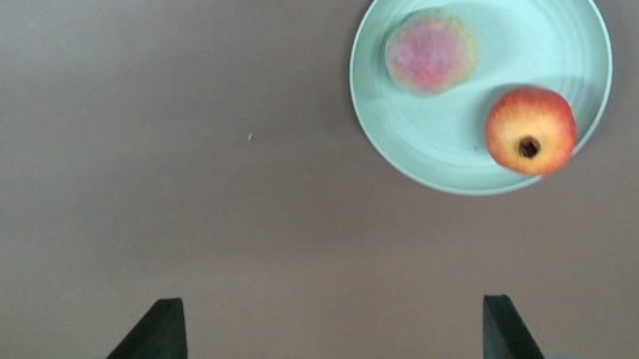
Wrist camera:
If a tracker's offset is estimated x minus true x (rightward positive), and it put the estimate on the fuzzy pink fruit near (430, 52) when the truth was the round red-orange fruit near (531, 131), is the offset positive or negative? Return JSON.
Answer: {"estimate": "negative"}
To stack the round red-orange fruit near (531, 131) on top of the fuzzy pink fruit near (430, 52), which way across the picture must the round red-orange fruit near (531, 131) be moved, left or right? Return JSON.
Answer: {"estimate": "left"}
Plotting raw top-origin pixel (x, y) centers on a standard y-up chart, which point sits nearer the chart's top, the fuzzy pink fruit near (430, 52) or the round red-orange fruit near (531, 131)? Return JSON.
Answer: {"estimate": "the round red-orange fruit"}
